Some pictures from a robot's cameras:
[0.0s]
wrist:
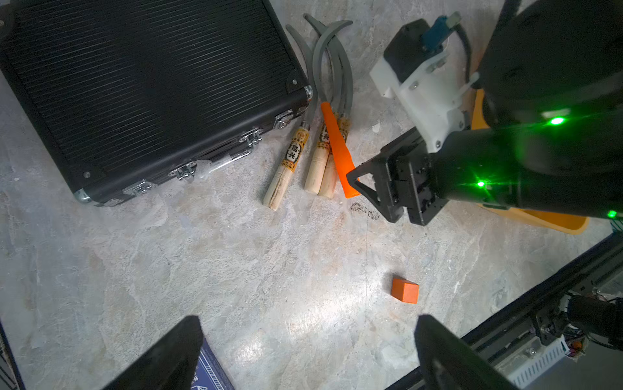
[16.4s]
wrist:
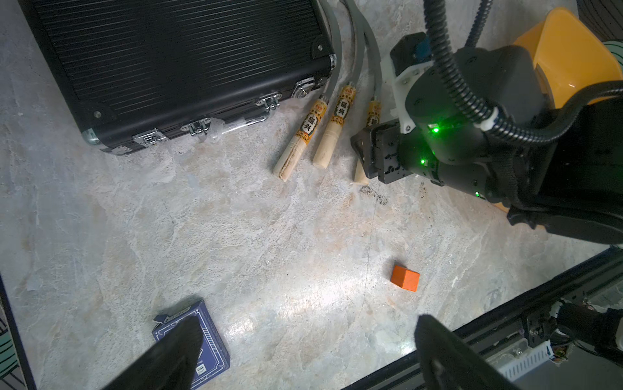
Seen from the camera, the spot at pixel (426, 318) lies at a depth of 89 millimetres.
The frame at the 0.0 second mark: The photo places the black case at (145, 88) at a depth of 247 millimetres.
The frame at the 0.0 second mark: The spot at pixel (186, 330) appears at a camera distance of 84 millimetres.
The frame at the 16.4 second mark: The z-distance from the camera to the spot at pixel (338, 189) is 353 millimetres.
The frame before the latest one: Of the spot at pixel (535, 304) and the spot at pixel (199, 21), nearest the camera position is the spot at pixel (199, 21).
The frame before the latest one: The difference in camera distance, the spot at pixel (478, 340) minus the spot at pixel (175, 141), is 165 millimetres.
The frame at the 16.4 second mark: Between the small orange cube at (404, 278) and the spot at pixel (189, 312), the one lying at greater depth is the small orange cube at (404, 278).
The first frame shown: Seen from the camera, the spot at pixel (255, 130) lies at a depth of 289 millimetres.
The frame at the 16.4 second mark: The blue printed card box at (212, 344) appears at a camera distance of 286 millimetres.
